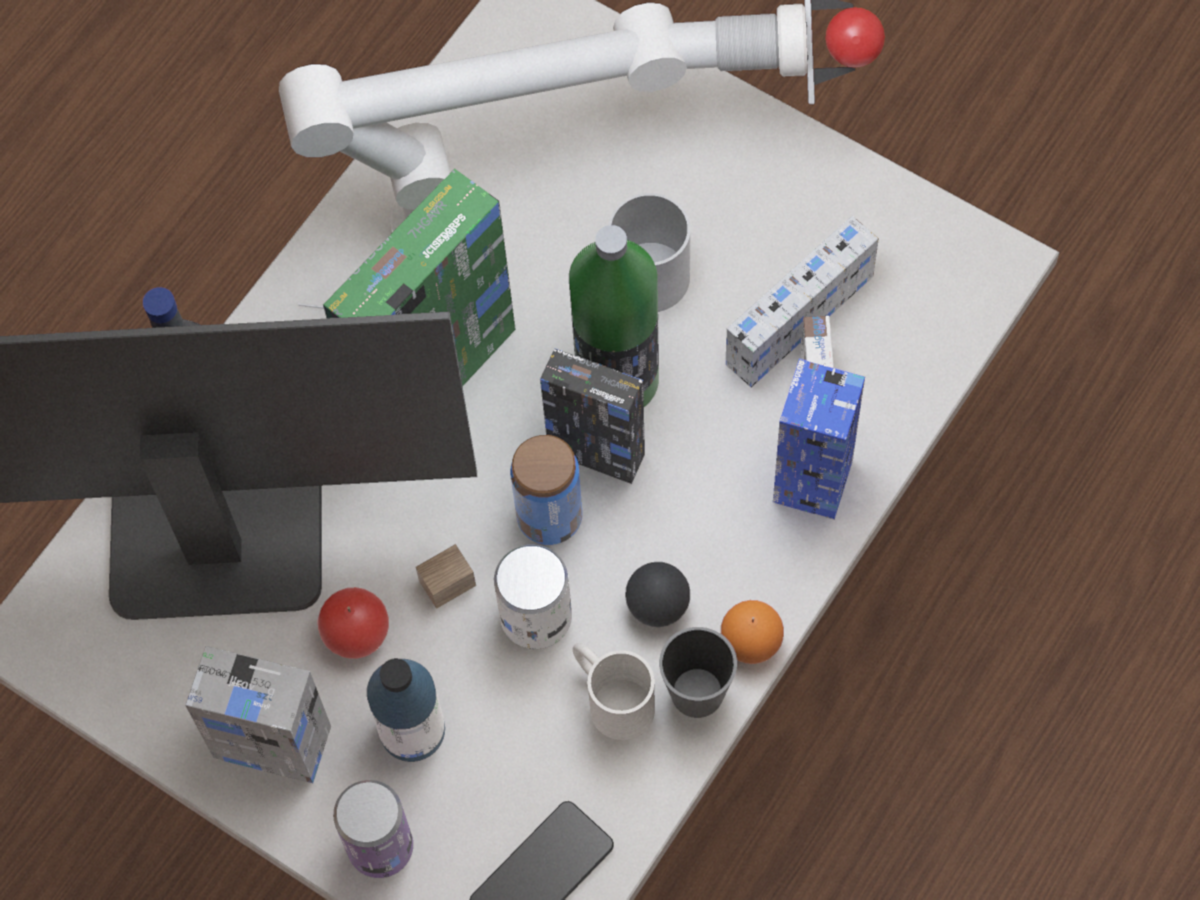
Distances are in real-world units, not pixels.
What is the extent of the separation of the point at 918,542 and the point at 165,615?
1107mm

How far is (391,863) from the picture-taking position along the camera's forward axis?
2.561m

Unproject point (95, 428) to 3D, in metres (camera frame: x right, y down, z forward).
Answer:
(-0.474, -0.020, 2.478)

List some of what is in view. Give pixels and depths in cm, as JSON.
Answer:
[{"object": "can", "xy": [373, 828], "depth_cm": 249.5}, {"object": "mug", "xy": [618, 691], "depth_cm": 266.7}]

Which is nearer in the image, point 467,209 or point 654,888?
point 467,209

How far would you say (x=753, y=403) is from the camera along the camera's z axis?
9.180ft

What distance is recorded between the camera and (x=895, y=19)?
146.90 inches

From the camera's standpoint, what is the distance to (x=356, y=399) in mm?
2447

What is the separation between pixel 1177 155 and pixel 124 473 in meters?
1.696

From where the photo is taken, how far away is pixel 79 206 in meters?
3.645

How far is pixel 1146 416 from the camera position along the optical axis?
3.471 metres

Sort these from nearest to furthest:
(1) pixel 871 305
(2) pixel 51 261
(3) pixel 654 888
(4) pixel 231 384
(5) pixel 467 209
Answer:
(4) pixel 231 384, (5) pixel 467 209, (1) pixel 871 305, (3) pixel 654 888, (2) pixel 51 261

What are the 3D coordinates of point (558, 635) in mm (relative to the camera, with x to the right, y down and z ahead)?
(-42, 188, 2676)

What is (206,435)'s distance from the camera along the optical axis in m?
2.504

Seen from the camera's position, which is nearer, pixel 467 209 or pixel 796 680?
pixel 467 209

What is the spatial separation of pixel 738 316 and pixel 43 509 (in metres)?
1.098

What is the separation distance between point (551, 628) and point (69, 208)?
4.311ft

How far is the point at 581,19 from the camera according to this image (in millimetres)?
2999
